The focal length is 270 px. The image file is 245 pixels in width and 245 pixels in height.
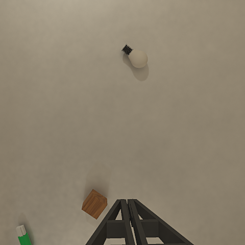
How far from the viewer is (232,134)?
1.464 feet

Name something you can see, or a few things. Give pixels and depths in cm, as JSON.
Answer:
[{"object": "block", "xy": [94, 204], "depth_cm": 41.4}, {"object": "bulb", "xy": [135, 56], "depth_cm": 39.9}, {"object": "plug", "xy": [23, 235], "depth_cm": 43.0}]

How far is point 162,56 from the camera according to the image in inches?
16.77

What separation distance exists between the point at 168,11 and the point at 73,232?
1.287ft

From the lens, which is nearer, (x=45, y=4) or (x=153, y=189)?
(x=45, y=4)

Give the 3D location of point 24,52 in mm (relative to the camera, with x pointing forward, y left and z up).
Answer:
(412, 154, 111)

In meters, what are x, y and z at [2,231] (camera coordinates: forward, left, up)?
(0.440, 0.203, -0.186)

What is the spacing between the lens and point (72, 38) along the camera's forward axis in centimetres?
41.5

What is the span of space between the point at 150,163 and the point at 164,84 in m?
0.130

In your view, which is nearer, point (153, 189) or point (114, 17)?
point (114, 17)

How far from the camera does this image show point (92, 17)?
0.413 meters

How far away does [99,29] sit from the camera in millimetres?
416

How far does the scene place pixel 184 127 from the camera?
440mm

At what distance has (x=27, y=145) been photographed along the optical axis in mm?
428

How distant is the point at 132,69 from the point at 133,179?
0.180m

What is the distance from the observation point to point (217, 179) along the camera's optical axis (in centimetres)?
45.3

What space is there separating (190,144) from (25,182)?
0.279m
